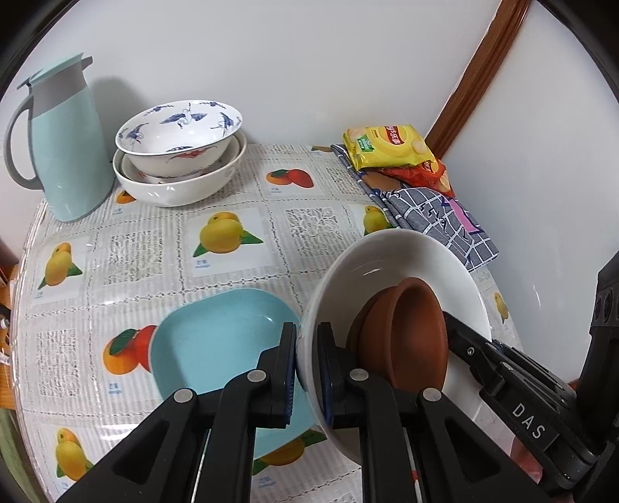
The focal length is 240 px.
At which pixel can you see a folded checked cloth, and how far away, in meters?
[437,217], 0.397 meters

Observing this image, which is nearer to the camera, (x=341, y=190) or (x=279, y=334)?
(x=279, y=334)

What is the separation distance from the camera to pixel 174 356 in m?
0.180

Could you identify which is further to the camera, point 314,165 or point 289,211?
point 314,165

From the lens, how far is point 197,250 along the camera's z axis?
0.258 m

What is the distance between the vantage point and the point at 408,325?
4.83 inches

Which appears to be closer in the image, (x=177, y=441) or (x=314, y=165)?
(x=177, y=441)

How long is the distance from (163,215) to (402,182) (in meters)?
0.482

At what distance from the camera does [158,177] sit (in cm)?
23.3

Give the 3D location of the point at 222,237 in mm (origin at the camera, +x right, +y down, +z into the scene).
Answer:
(-101, -38, 276)

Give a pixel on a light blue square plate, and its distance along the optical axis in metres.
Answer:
(217, 348), 0.203 metres

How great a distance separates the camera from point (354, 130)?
42.9 cm

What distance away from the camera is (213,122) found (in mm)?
304

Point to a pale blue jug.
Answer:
(66, 143)

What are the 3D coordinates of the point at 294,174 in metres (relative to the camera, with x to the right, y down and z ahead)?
(-0.020, -0.164, 0.391)

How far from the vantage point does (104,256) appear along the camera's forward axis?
21.6cm

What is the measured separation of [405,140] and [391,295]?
44.2 cm

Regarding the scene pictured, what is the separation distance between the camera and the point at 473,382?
10.6cm

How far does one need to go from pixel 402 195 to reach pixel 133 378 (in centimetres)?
46.4

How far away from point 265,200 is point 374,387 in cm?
30.9
